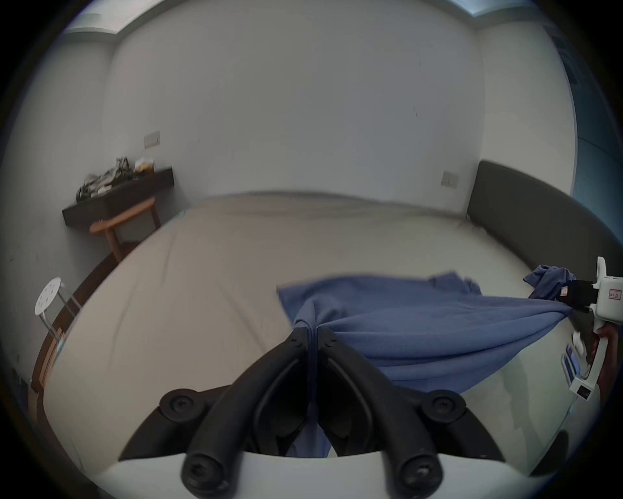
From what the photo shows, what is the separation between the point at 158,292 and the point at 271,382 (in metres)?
0.50

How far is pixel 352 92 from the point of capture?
0.80m

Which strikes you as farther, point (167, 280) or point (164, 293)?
point (167, 280)

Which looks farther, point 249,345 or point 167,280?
point 167,280

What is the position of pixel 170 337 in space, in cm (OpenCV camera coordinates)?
(-29.1, 17.8, 27.7)

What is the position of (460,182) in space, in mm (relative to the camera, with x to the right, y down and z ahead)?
(1147, -528, 1062)

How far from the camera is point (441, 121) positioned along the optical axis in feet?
2.76

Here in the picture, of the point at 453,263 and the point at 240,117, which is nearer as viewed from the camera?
the point at 453,263

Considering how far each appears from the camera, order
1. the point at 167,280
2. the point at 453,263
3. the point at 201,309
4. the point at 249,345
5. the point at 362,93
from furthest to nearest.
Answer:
1. the point at 362,93
2. the point at 453,263
3. the point at 167,280
4. the point at 201,309
5. the point at 249,345

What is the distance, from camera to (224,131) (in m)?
0.90

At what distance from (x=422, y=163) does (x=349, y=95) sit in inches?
25.43

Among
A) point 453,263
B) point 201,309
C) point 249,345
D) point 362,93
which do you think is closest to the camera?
point 249,345

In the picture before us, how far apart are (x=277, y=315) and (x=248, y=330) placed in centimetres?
6.9

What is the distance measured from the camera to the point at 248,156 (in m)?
0.99

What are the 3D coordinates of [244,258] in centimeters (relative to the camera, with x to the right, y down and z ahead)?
(-20.3, 2.4, 53.3)

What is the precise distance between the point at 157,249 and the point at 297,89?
1067 millimetres

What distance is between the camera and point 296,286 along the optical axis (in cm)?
43.9

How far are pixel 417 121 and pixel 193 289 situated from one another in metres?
1.42

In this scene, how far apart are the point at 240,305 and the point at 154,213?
951 millimetres

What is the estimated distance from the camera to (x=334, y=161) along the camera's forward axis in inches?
40.61

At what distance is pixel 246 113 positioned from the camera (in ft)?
2.78

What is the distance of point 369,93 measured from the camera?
2.599ft

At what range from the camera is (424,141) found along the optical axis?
0.93 meters
